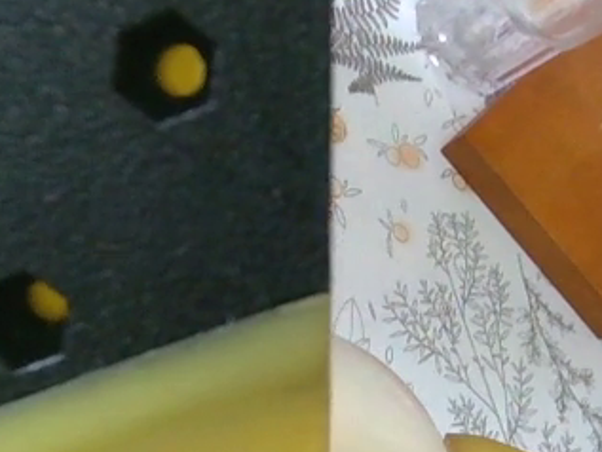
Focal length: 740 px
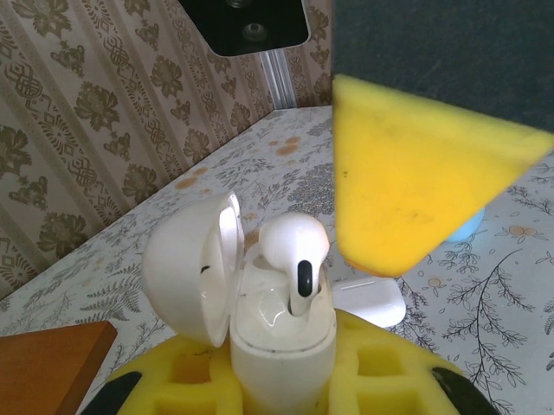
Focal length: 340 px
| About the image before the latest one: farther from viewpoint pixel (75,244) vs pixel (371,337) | pixel (371,337) |
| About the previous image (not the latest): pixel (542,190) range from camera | 37 centimeters |
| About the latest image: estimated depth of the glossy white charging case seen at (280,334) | 6 centimeters |
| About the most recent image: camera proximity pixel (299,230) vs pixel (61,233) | pixel (299,230) |
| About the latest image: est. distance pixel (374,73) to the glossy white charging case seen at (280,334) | 4 centimeters |
